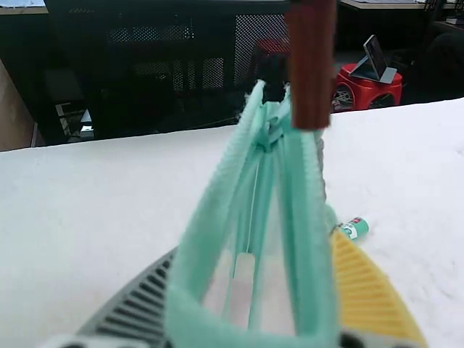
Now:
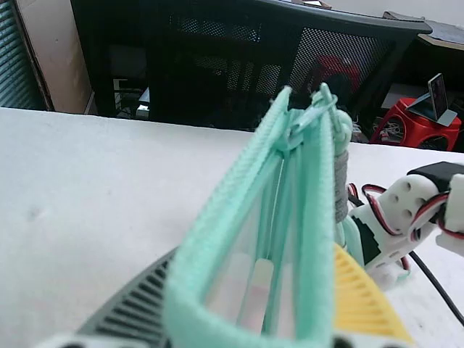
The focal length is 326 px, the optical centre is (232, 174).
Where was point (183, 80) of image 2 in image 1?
[127, 92]
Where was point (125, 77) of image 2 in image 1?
[68, 101]
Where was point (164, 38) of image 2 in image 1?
[96, 53]
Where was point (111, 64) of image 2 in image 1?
[48, 90]
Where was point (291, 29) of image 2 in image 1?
[223, 19]
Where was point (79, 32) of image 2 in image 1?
[6, 65]
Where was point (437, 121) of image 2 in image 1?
[380, 80]
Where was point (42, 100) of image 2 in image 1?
out of view
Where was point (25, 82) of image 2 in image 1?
out of view
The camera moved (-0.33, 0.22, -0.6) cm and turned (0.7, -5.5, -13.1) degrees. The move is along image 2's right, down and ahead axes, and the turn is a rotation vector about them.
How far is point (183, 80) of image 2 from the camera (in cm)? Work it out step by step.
Match in image 1: (127, 92)
Lens distortion: small
With the camera's turn undone = (127, 92) rotated by (-0.7, 5.5, 13.1) degrees = (181, 80)
Disparity in x = 181 - 183 = -2 px, too small to triangulate
Estimated depth ≈ 66.4 cm
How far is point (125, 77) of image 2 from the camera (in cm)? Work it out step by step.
Match in image 1: (68, 101)
Lens distortion: small
With the camera's turn undone = (68, 101) rotated by (-0.7, 5.5, 13.1) degrees = (125, 78)
Disparity in y = 78 - 77 = 1 px, too small to triangulate
Estimated depth ≈ 164.3 cm
